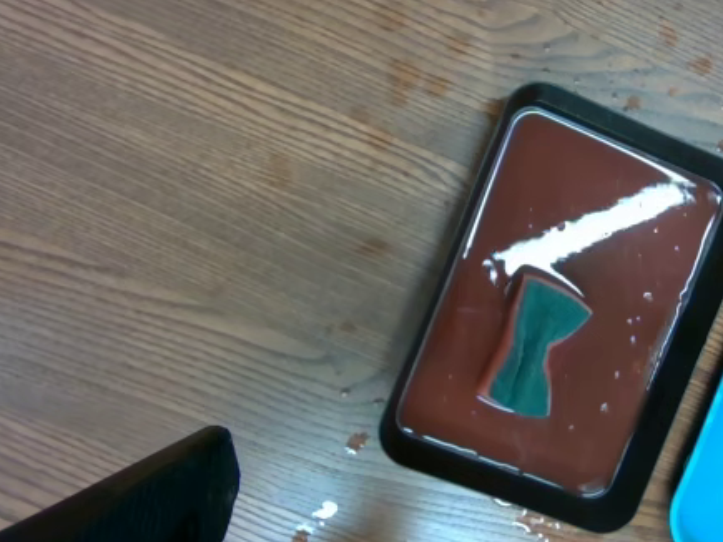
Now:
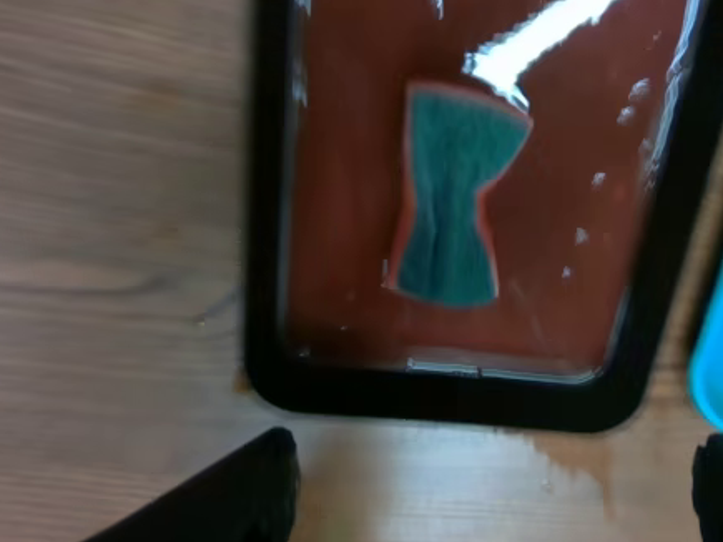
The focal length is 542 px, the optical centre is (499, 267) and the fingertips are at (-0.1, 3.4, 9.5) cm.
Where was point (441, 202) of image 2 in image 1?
[529, 345]
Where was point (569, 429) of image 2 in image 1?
[575, 524]
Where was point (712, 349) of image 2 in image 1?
[686, 496]
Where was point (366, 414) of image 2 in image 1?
[443, 478]
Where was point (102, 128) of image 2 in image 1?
[337, 260]
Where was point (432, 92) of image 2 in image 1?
[538, 282]
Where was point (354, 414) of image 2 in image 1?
[436, 476]
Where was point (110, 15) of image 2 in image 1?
[367, 204]
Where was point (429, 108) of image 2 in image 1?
[535, 290]
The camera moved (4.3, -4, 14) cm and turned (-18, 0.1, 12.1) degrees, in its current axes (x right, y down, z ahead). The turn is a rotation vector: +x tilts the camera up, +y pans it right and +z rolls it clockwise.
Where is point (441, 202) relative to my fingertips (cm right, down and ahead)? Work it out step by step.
Same point in image 1: (529, 345)
Lens distortion: small
Without the rotation = (529, 345) rotated by (18, -0.1, -12.1) degrees = (526, 167)
Shift in x = 526 − 441 = 85 px
Pixels from centre = 526 − 499 = 27 px
Depth = (focal length × move right − pixels from centre × move ahead) ÷ shift = (542 × 4.3 − 27 × 14) ÷ 85 = (2330.6 − 378) ÷ 85 = 1952.6 ÷ 85 = 23.0 cm
Right of the camera = (x − centre x) × depth ÷ focal length = (441 − 499) × 23.0 ÷ 542 = -2.5 cm
Down from the camera = (y − centre y) × depth ÷ focal length = (202 − 267) × 23.0 ÷ 542 = -2.8 cm
From the fingertips = (right, down, depth) − fingertips = (-2.5, -2.8, 23.0) − (-0.1, 3.4, 9.5) = (-2.4, -6.2, 13.5) cm
Is that point where the fingertips would close? no
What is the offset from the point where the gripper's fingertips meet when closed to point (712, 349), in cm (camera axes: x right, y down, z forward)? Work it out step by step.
Same point in image 1: (686, 496)
Lens distortion: small
Without the rotation = (686, 496) rotated by (18, -0.1, -12.1) degrees = (696, 275)
Shift in y = 275 − 349 = -74 px
Pixels from centre = 275 − 267 = 8 px
Depth = (focal length × move down − pixels from centre × move ahead) ÷ shift = (542 × (-4) − 8 × 14) ÷ (-74) = (-2168 − 112) ÷ (-74) = -2280 ÷ (-74) = 30.8 cm
Right of the camera = (x − centre x) × depth ÷ focal length = (712 − 499) × 30.8 ÷ 542 = 12.1 cm
Down from the camera = (y − centre y) × depth ÷ focal length = (349 − 267) × 30.8 ÷ 542 = 4.7 cm
From the fingertips = (right, down, depth) − fingertips = (12.1, 4.7, 30.8) − (-0.1, 3.4, 9.5) = (12.2, 1.3, 21.3) cm
Is that point where the fingertips would close? no
